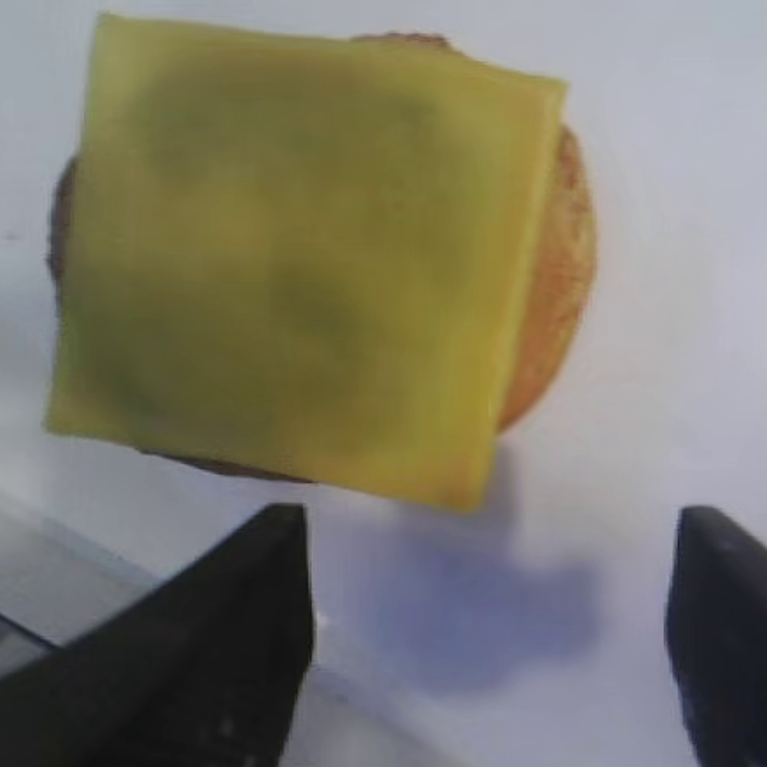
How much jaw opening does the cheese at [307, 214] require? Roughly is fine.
The breadth of the cheese at [307, 214] is about 9 centimeters.

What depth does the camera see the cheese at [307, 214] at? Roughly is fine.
The cheese at [307, 214] sits 16 centimeters from the camera.

